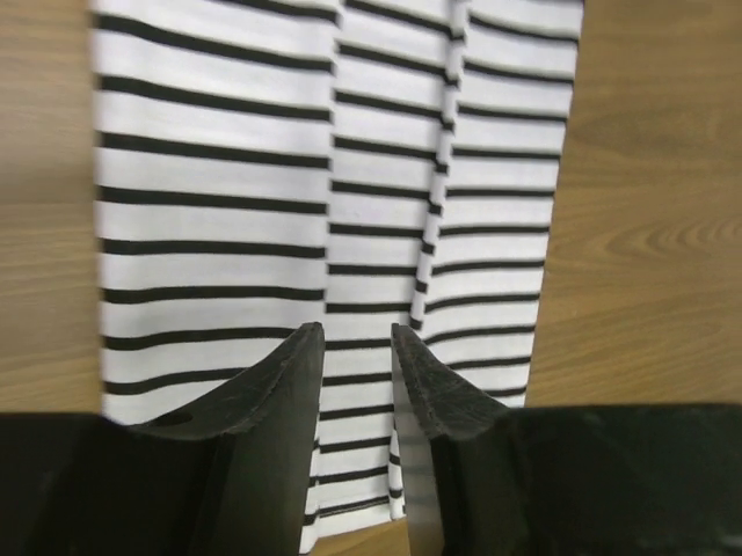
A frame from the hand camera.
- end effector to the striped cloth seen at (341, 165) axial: 8.2 cm.
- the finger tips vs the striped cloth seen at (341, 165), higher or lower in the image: Lower.
